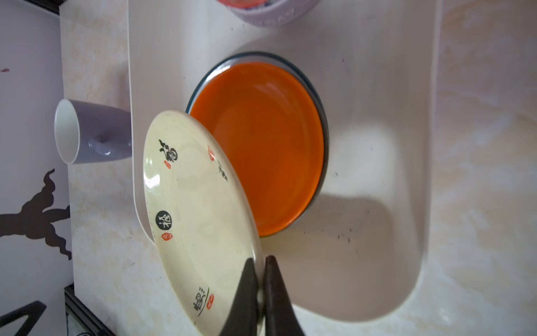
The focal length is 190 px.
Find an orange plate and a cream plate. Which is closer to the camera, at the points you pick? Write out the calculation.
Orange plate: pixel (254, 106), depth ≈ 18.3 cm
Cream plate: pixel (204, 230), depth ≈ 15.2 cm
Depths: 15.2 < 18.3
Closer to the camera: cream plate
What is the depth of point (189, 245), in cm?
16.9
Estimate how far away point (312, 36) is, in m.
0.18
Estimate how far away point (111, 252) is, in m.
0.41
